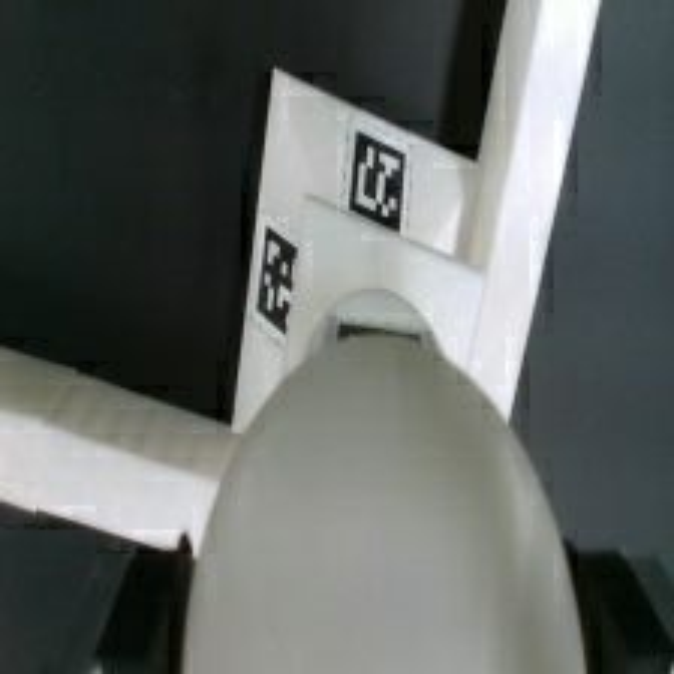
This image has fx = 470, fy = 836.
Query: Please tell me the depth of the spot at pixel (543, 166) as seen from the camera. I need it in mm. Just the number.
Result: 170
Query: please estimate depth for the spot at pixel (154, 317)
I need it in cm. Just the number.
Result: 20
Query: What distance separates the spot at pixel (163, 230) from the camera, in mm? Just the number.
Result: 192
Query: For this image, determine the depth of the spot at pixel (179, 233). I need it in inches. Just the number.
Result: 8
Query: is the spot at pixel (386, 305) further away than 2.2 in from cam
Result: Yep.
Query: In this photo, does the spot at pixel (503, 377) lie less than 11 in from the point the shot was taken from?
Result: Yep.
